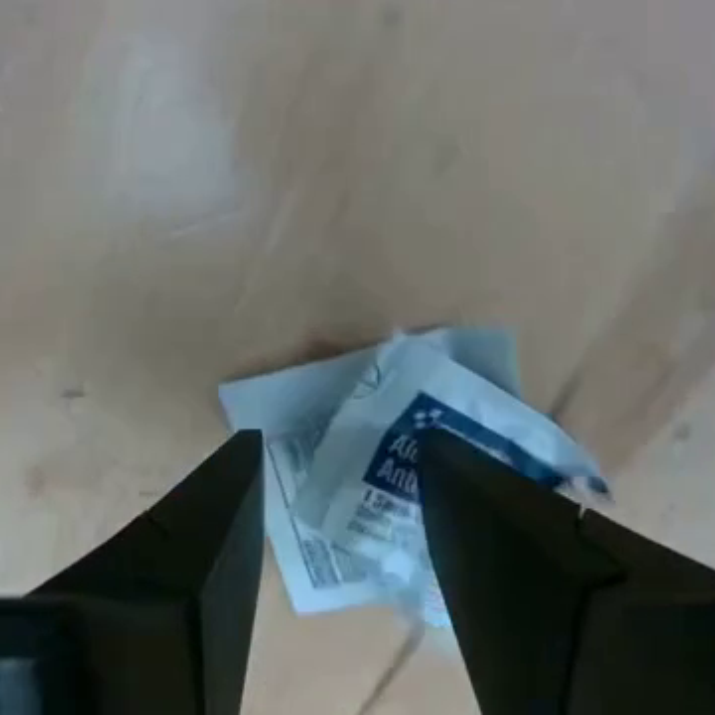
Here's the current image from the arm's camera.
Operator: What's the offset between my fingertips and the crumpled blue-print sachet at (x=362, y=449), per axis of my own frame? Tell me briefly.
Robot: Move the gripper 0.1 cm to the right, 0.2 cm up and 0.0 cm back.
